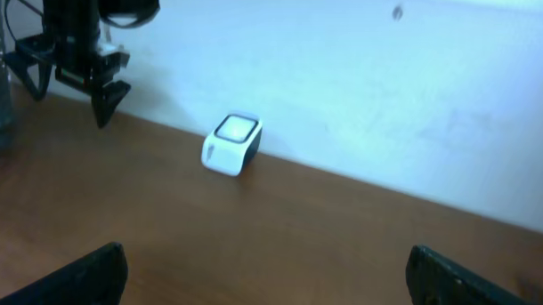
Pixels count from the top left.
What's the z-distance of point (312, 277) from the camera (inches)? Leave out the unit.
15

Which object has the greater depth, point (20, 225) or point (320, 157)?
point (320, 157)

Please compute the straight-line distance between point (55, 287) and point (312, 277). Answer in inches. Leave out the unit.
14

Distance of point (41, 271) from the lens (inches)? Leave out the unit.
13

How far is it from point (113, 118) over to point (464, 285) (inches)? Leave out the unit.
32

